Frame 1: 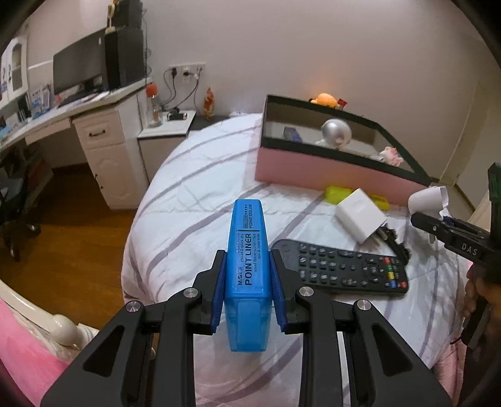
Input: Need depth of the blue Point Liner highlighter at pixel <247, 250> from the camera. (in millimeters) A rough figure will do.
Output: 109 mm
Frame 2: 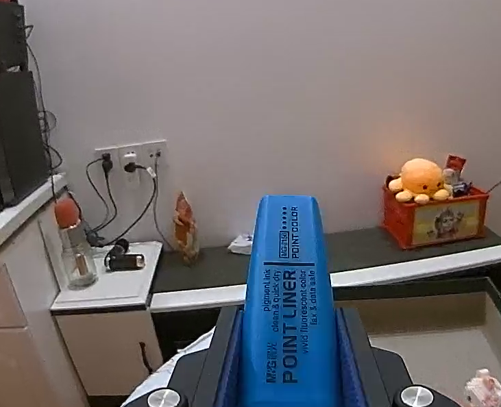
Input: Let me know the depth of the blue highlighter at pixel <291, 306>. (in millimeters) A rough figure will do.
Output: 111 mm
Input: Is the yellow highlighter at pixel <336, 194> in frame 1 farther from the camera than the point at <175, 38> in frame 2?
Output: No
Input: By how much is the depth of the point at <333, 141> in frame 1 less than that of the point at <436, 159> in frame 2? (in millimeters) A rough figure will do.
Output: 1210 mm
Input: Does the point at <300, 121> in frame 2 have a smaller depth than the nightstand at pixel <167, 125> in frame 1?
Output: No
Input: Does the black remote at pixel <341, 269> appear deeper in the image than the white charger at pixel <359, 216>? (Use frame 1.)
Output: No
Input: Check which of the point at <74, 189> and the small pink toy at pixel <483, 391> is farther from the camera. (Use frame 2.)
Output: The point at <74, 189>
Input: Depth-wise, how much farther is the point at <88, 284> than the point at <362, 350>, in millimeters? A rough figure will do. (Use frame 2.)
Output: 1112 mm
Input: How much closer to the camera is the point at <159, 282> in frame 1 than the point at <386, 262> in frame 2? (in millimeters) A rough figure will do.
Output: 1107 mm
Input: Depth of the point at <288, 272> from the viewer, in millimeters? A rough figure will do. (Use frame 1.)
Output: 91 mm
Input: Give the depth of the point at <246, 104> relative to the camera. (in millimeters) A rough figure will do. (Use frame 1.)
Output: 1240 mm
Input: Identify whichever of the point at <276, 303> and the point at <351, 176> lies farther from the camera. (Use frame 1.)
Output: The point at <351, 176>
